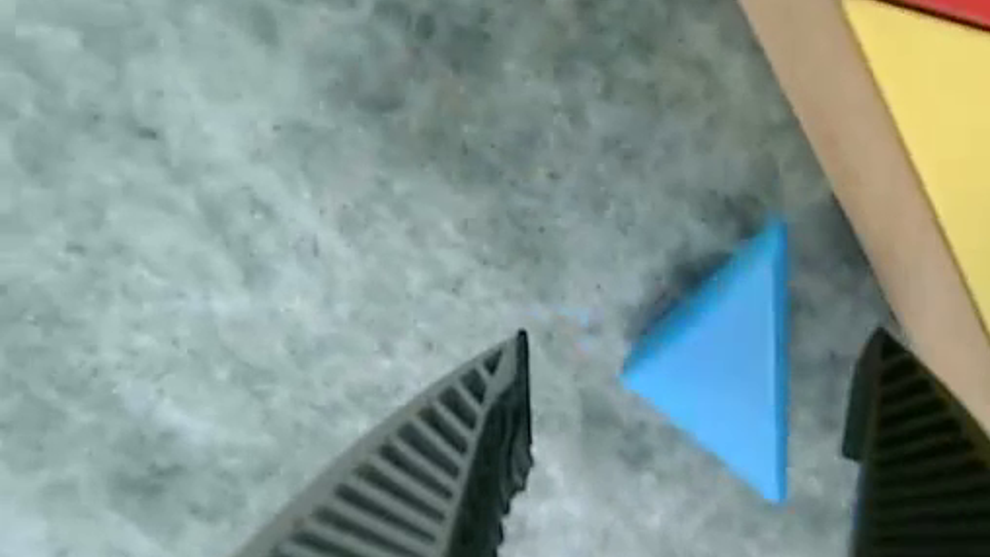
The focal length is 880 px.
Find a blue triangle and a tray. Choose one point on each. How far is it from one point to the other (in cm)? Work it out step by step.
Blue triangle: pixel (725, 359), depth: about 12.6 cm
Tray: pixel (819, 74), depth: about 11.6 cm
Difference in the image plane: about 4.0 cm
Depth difference = 12.6 - 11.6 = 1.0 cm
Total distance = sqrt(difference in the image plane^2 + depth difference^2) = sqrt(4.0^2 + 1.0^2) = 4.1 cm
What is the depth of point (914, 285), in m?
0.129
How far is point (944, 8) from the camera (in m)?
0.105
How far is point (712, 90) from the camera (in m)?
0.120
